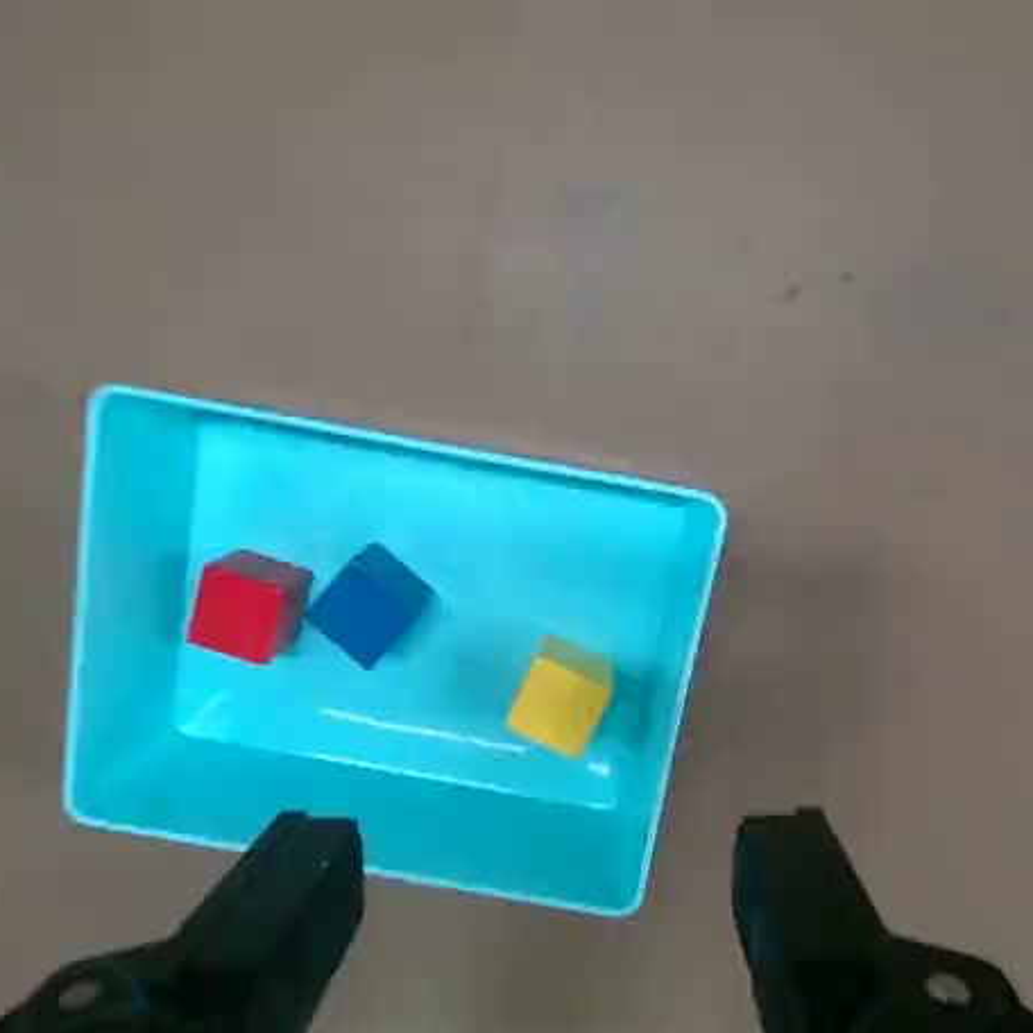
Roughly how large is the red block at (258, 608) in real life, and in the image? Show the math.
Real span: about 5.9 cm
Edge pixels: (201, 591), (301, 622)
Span in pixels = sqrt((301 - 201)^2 + (622 - 591)^2) = 105 px
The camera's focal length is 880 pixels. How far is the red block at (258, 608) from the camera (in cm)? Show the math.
Depth = focal length * real span / span in pixels = 880 * 5.9 / 105 = 49.4 cm
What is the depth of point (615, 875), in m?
0.509
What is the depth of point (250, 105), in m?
0.487
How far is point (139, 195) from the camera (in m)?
0.498
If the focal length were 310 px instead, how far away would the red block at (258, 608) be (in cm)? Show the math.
Depth = focal length * real span / span in pixels = 310 * 5.9 / 105 = 17.4 cm
